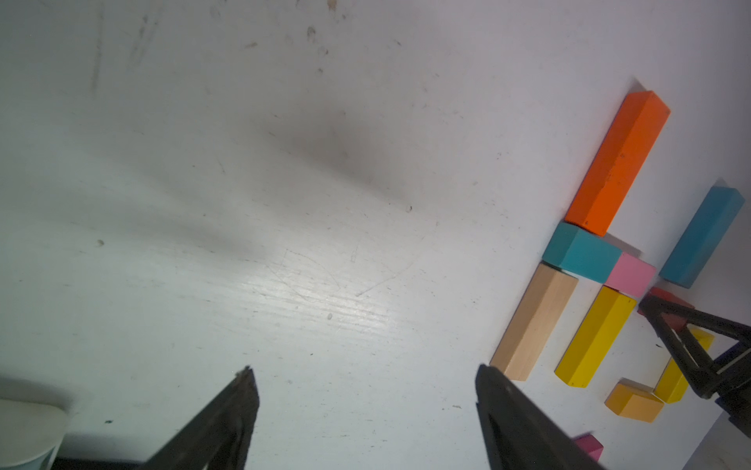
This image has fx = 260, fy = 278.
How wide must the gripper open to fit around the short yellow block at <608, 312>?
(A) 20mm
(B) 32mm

(B)

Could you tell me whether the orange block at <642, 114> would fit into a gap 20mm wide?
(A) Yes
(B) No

(B)

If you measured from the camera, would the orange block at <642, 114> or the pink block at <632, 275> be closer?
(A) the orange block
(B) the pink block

(A)

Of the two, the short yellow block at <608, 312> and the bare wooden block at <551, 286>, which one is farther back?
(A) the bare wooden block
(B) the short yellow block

(B)

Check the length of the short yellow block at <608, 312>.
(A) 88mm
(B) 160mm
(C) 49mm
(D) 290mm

(A)

